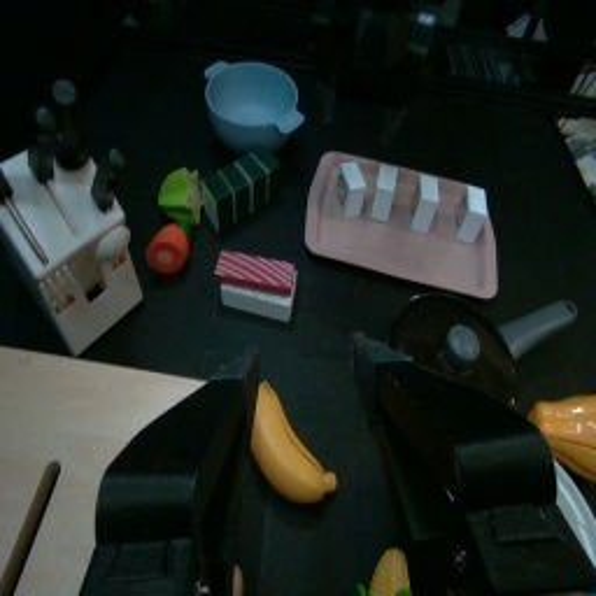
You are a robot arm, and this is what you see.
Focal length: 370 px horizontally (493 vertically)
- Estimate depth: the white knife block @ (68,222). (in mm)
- It's about 294 mm away.
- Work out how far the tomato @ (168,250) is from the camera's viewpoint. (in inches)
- Roughly 16.3 in.
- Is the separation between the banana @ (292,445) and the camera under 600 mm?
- Yes.
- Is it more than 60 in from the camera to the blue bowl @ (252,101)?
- No.
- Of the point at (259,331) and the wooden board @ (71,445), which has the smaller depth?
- The wooden board @ (71,445) sits closer.
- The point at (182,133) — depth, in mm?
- Roughly 570 mm from the viewpoint.
